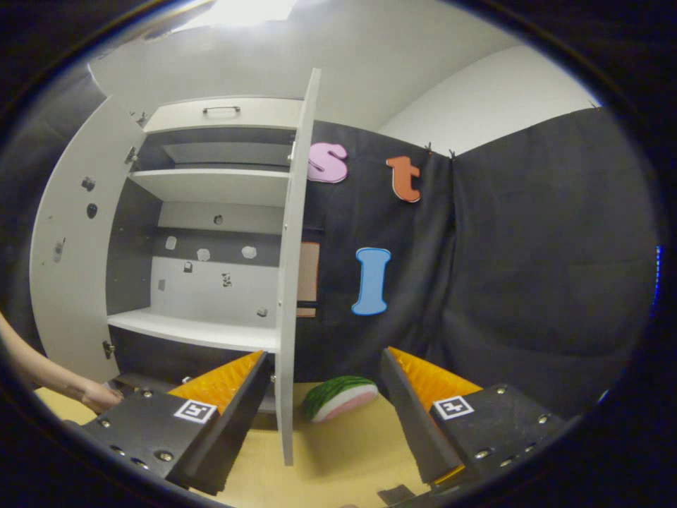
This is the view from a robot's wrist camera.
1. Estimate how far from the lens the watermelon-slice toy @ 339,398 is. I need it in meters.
~0.586 meters.
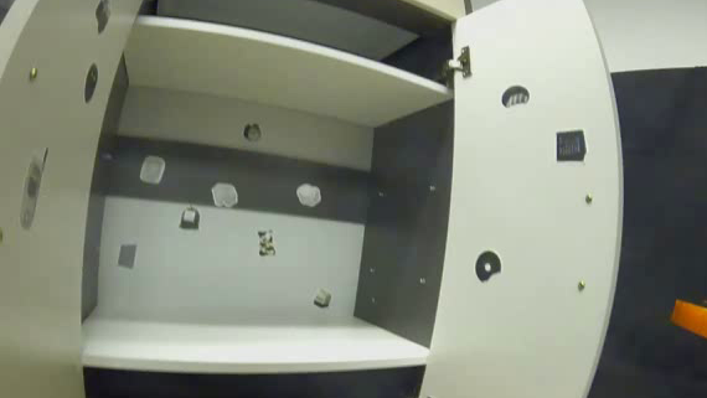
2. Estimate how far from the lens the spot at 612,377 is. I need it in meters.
~0.448 meters.
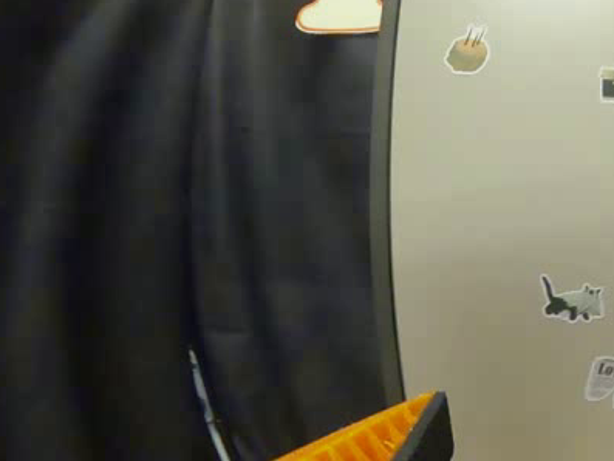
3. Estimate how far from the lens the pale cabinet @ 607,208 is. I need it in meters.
~0.285 meters.
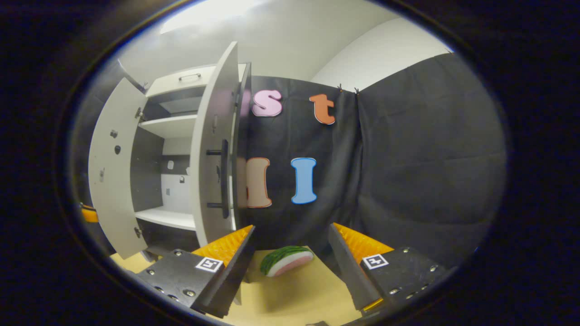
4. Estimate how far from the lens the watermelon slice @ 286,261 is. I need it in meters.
~0.551 meters.
